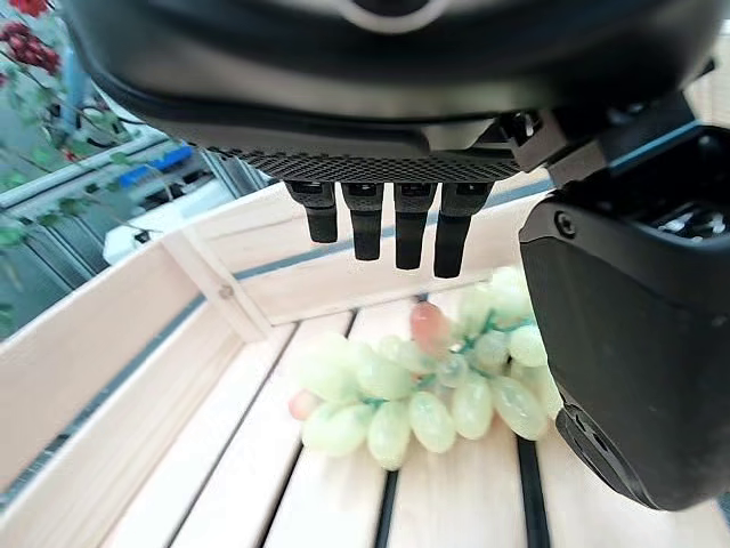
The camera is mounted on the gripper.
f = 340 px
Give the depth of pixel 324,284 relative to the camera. Maybe 34.1 cm.
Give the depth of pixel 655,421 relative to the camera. Maybe 6.6 cm.
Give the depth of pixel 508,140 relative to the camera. Maybe 6.3 cm.
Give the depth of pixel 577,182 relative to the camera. Maybe 6.1 cm.
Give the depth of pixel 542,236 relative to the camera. Maybe 7.0 cm.
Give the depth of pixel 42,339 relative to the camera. Maybe 23.8 cm.
